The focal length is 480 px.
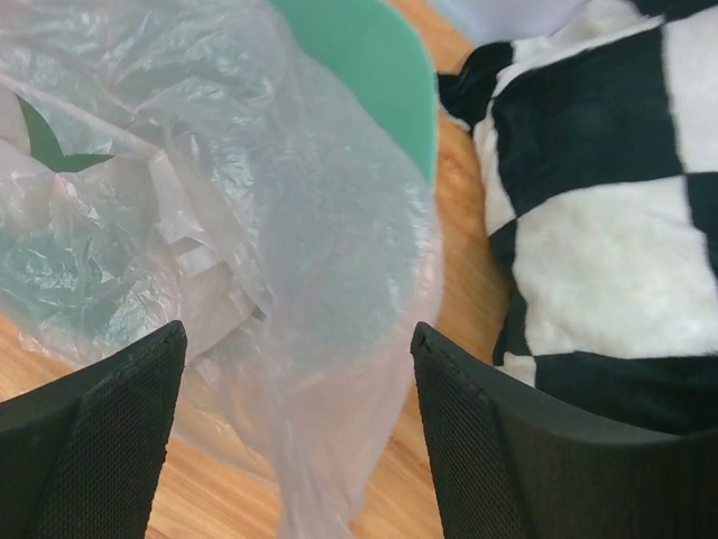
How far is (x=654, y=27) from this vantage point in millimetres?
443

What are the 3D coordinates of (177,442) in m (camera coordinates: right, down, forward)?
(-0.165, 0.158, 0.425)

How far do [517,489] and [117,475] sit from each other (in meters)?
0.076

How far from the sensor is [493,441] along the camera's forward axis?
0.271ft

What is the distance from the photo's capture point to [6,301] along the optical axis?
0.172m

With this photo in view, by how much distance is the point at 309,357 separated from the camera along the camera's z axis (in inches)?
8.47

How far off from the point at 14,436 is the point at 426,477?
19.81 inches

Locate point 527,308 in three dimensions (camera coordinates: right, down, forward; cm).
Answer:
(15.6, 3.6, 46.4)

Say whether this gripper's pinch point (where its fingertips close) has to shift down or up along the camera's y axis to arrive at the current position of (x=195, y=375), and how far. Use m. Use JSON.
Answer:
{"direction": "down", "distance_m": 0.027}

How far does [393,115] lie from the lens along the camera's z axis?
0.278 meters

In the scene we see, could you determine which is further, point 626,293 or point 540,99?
point 540,99

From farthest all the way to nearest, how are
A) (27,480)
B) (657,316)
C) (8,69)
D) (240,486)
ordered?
(240,486) > (657,316) > (8,69) > (27,480)

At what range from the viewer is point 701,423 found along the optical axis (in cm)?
36.5

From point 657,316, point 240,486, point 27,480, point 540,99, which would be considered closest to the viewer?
point 27,480

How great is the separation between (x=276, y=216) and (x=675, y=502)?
0.170 metres

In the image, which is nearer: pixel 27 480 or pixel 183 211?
pixel 27 480

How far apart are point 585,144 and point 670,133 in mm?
63

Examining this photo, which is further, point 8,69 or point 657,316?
point 657,316

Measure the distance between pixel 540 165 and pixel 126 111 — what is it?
1.305ft

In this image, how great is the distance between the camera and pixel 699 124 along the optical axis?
399 mm

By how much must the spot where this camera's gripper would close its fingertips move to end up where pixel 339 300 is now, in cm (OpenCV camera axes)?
(1.0, -0.5, 7.1)

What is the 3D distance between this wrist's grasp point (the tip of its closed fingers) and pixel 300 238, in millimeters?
66

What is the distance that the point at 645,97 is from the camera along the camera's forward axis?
0.422 meters

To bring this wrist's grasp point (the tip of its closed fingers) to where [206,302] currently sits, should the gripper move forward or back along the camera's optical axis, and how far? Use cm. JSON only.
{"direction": "forward", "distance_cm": 4.5}

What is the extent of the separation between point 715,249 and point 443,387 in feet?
1.192

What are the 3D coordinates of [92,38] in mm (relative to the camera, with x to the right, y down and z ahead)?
(-98, -85, 168)

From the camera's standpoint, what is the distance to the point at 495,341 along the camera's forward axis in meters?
0.563
